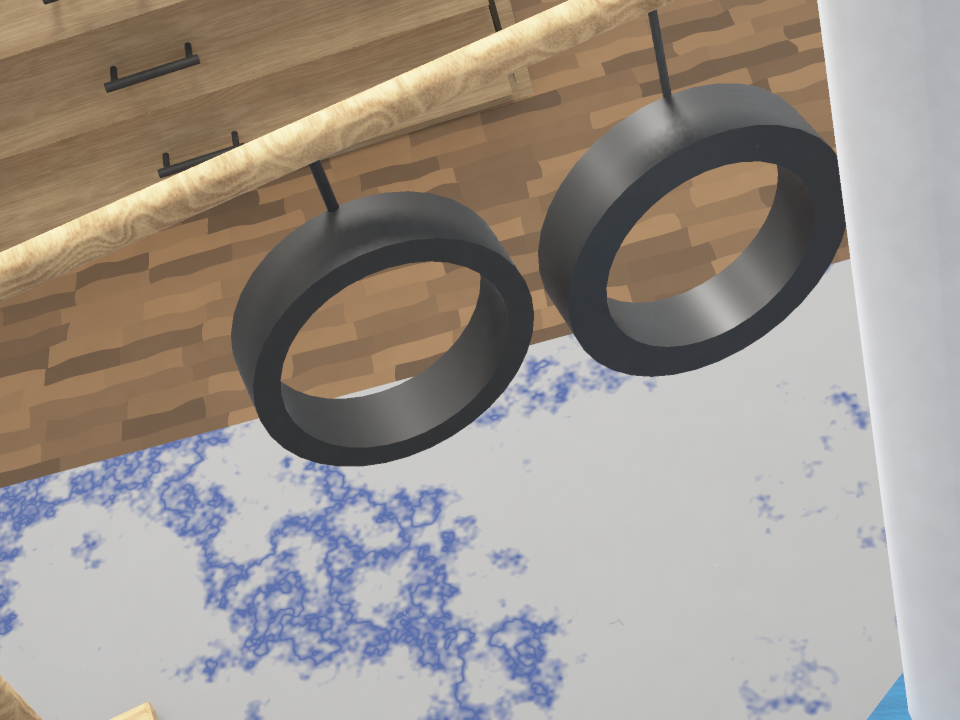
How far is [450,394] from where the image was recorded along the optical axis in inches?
20.54

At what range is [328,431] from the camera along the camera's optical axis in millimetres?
508

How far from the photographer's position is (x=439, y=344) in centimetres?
168.9

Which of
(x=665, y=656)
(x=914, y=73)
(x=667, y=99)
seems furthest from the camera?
(x=665, y=656)

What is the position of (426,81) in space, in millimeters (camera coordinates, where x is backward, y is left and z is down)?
(-446, 15, -79)

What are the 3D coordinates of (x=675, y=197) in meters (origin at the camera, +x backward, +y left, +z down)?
(-1.750, -0.219, -0.182)

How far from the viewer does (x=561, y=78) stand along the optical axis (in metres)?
1.923

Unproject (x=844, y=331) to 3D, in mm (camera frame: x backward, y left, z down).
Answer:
(-793, -185, -14)

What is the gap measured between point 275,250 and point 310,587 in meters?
0.331

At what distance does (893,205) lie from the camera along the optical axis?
27.0 cm

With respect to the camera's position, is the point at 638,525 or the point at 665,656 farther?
the point at 638,525

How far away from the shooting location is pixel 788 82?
182.7cm

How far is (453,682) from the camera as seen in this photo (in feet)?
2.346

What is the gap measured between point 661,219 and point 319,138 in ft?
4.317

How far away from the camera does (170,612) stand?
0.776m

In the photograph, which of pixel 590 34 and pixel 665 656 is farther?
pixel 665 656

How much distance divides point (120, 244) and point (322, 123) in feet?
0.218

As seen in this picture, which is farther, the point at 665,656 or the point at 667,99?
the point at 665,656

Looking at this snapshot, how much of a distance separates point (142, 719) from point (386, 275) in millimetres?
1082

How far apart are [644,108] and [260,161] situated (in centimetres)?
12.4

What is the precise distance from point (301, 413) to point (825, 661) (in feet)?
0.970

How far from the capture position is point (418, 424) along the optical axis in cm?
51.9

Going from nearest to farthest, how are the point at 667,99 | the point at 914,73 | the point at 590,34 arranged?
the point at 914,73, the point at 590,34, the point at 667,99
